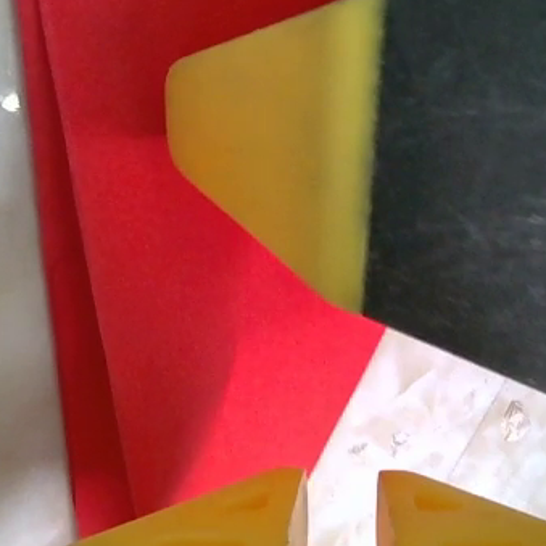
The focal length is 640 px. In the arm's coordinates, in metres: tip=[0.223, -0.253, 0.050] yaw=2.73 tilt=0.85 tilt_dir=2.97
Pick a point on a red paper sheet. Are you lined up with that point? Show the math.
Red paper sheet: at (208, 374)
Where the gripper would land if lowered vertically: (194, 414)
Offset right in the picture ≈ 0.003 m
Offset up in the picture ≈ 0.007 m
Picture right, in the arm's axes = (cos(yaw), sin(yaw)) = (cos(2.73), sin(2.73)) = (-0.916, 0.400)
Picture up, in the arm's axes = (-sin(yaw), cos(yaw)) = (-0.400, -0.916)
Move = offset right × picture right + offset up × picture up = 0.003 × (-0.916, 0.400) + 0.007 × (-0.400, -0.916) = (-0.006, -0.005) m
Goal = tip + move = (0.223, -0.253) + (-0.006, -0.005) = (0.217, -0.258) m
Length of the move = √((-0.006)² + (-0.005)²) = 0.008 m
Lined up (within 0.02 m)? 0.008 < 0.02, so yes
